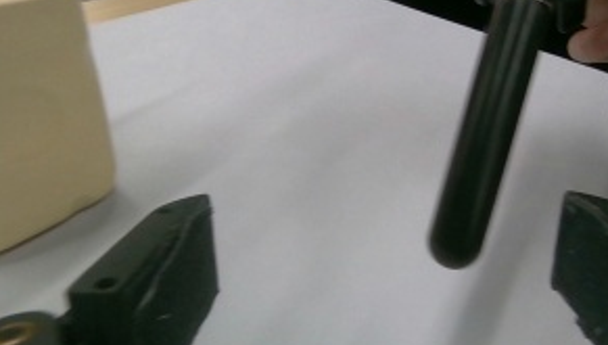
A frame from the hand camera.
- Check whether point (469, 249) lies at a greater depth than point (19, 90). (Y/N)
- N
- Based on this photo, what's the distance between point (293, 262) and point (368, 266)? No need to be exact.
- The estimated distance from point (368, 266) to point (293, 262) is 4 cm.
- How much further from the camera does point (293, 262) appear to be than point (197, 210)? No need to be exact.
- Seen from the camera, point (293, 262) lies further off than point (197, 210) by about 14 cm.
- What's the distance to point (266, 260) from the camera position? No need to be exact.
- Point (266, 260) sits 23 cm from the camera.
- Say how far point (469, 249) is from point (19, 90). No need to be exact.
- The segment joining point (469, 249) and point (19, 90) has a length of 17 cm.
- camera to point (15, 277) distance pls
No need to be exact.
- The range from the camera to point (15, 277) is 21 cm.
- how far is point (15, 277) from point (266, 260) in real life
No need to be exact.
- Between point (266, 260) and point (15, 277), the distance is 11 cm.
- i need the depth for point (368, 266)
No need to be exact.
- The camera's distance to point (368, 266) comes out to 23 cm.
